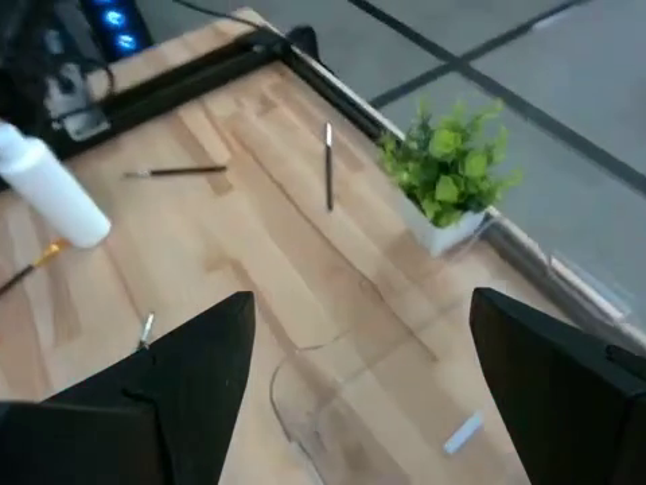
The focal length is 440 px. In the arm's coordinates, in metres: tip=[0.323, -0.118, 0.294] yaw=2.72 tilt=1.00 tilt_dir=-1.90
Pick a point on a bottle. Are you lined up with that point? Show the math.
Bottle: at (27, 163)
Going straight down, the gripper lands at: (399, 484)
Error right in the image ~ -0.328 m
Error up in the image ~ 0.254 m
Image right, in the arm's axes = (cos(yaw), sin(yaw)) = (cos(2.72), sin(2.72)) = (-0.912, 0.409)
Image up, in the arm's axes = (-sin(yaw), cos(yaw)) = (-0.409, -0.912)
Move = error right * image right + error up * image up = -0.328 * (-0.912, 0.409) + 0.254 * (-0.409, -0.912) = (0.195, -0.366) m
Goal = tip + move = (0.323, -0.118) + (0.195, -0.366) = (0.518, -0.484) m
Length of the move = sqrt(0.195**2 + (-0.366)**2) = 0.415 m
Lined up (within 0.02 m)? 0.415 >= 0.02, so no
